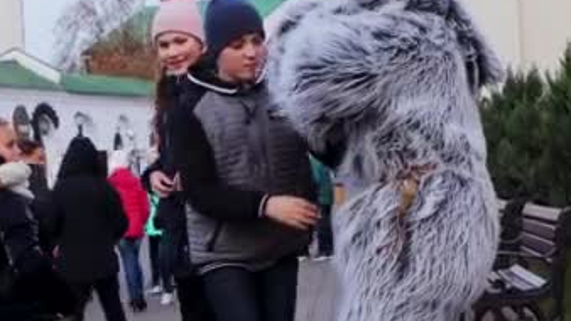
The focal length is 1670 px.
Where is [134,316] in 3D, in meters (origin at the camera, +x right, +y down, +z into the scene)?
(-1.58, 1.63, 17.34)

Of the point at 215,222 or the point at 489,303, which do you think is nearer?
the point at 215,222

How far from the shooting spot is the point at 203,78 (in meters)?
6.67

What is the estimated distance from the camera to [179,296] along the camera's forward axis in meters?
6.99

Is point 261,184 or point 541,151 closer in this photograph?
point 261,184

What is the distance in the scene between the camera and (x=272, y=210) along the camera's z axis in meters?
6.11

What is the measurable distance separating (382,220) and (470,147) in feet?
1.30

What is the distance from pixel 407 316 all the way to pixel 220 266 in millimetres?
847

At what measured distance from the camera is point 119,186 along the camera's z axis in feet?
60.9

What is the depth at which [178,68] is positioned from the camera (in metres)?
7.12

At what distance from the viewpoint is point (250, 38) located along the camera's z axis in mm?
6505

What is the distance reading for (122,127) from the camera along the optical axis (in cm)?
4828

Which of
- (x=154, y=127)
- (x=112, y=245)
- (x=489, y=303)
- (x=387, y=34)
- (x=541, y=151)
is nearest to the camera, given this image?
(x=387, y=34)

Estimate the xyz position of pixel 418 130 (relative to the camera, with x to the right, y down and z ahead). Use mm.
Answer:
(453, -101, 5729)

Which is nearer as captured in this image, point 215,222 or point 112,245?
point 215,222

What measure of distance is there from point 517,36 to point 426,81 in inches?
945

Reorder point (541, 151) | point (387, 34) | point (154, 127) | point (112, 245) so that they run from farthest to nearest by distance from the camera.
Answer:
point (541, 151), point (112, 245), point (154, 127), point (387, 34)

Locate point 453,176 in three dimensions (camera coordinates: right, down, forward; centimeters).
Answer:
(58, 5, 578)

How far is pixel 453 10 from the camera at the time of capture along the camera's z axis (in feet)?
19.4

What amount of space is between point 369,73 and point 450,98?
322 mm

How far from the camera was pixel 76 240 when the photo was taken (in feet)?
41.3

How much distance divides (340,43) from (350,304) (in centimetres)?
94

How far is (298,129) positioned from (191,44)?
55.4 inches
